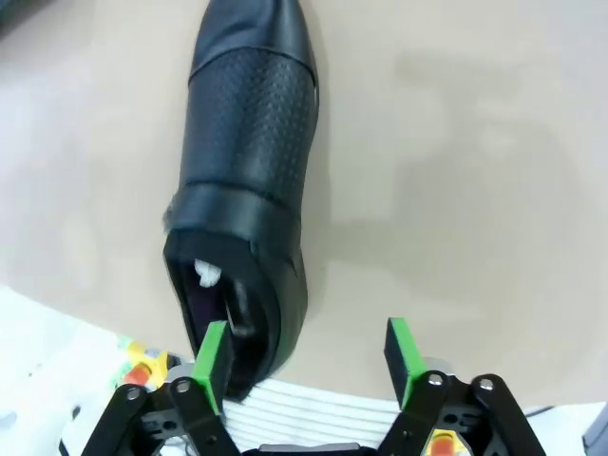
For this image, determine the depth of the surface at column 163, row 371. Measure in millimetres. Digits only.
512

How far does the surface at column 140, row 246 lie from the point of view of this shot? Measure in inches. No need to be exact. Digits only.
12

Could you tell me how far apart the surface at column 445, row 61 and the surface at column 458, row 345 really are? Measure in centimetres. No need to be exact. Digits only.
21

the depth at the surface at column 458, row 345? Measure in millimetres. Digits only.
249

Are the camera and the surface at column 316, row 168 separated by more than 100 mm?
Yep.

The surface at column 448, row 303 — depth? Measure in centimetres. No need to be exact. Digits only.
24

